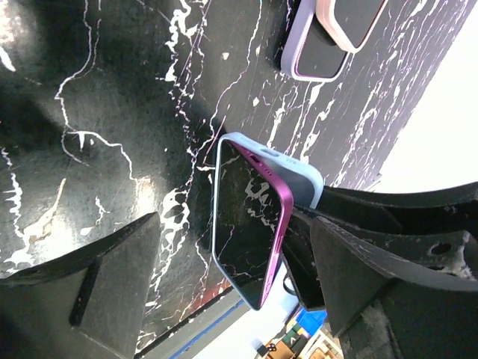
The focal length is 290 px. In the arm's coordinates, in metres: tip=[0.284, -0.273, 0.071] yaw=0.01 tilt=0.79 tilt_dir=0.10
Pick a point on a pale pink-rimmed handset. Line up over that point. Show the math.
Pale pink-rimmed handset: at (352, 19)
Spot straight below the gripper: (167, 163)
Offset right in the image: about 0.135 m
Offset up in the image: about 0.061 m
Image right, in the arm's axes = (cos(yaw), sin(yaw)) = (cos(0.01), sin(0.01)) = (1.000, 0.010)
Image up, in the arm's axes = (-sin(yaw), cos(yaw)) = (-0.010, 1.000)
Move = offset right * image right + offset up * image up = 0.135 * (1.000, 0.010) + 0.061 * (-0.010, 1.000) = (0.134, 0.062) m
Target = tip + move = (0.284, -0.273) + (0.134, 0.062) = (0.418, -0.211) m
Distance to move = sqrt(0.134^2 + 0.062^2) = 0.148 m
Lined up to begin with (within 0.02 m)? 0.148 >= 0.02, so no
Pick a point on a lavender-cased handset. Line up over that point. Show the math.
Lavender-cased handset: at (317, 60)
Spot straight below the gripper: (167, 163)
Offset right in the image: about 0.124 m
Offset up in the image: about 0.032 m
Image right, in the arm's axes = (cos(yaw), sin(yaw)) = (cos(0.01), sin(0.01)) = (1.000, 0.010)
Image up, in the arm's axes = (-sin(yaw), cos(yaw)) = (-0.010, 1.000)
Move = offset right * image right + offset up * image up = 0.124 * (1.000, 0.010) + 0.032 * (-0.010, 1.000) = (0.124, 0.033) m
Target = tip + move = (0.284, -0.273) + (0.124, 0.033) = (0.408, -0.240) m
Distance to move = sqrt(0.124^2 + 0.033^2) = 0.128 m
Lined up to begin with (within 0.02 m)? 0.128 >= 0.02, so no
